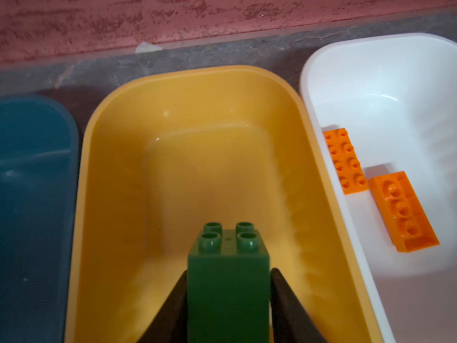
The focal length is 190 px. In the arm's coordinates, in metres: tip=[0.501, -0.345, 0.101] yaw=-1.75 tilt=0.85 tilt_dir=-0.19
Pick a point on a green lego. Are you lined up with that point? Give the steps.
Green lego: pixel (228, 282)
Spot straight below the gripper: (229, 281)
Offset right in the picture ≈ -0.001 m
Offset up in the picture ≈ 0.002 m
Picture right, in the arm's axes = (cos(yaw), sin(yaw)) = (cos(-1.75), sin(-1.75)) = (-0.178, -0.984)
Picture up, in the arm's axes = (-sin(yaw), cos(yaw)) = (0.984, -0.178)
Move = offset right × picture right + offset up × picture up = -0.001 × (-0.178, -0.984) + 0.002 × (0.984, -0.178) = (0.002, 0.001) m
New position = tip + move = (0.501, -0.345) + (0.002, 0.001) = (0.503, -0.344) m
Distance to move = √(0.002² + 0.001²) = 0.002 m
Lined up (within 0.02 m)? 0.002 < 0.02, so yes
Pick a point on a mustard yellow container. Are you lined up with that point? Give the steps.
Mustard yellow container: pixel (196, 73)
Spot straight below the gripper: (229, 281)
Offset right in the picture ≈ -0.026 m
Offset up in the picture ≈ 0.139 m
Picture right, in the arm's axes = (cos(yaw), sin(yaw)) = (cos(-1.75), sin(-1.75)) = (-0.178, -0.984)
Picture up, in the arm's axes = (-sin(yaw), cos(yaw)) = (0.984, -0.178)
Move = offset right × picture right + offset up × picture up = -0.026 × (-0.178, -0.984) + 0.139 × (0.984, -0.178) = (0.141, 0.001) m
New position = tip + move = (0.501, -0.345) + (0.141, 0.001) = (0.642, -0.344) m
Distance to move = √(0.141² + 0.001²) = 0.141 m
Lined up (within 0.02 m)? 0.141 ≥ 0.02, so no
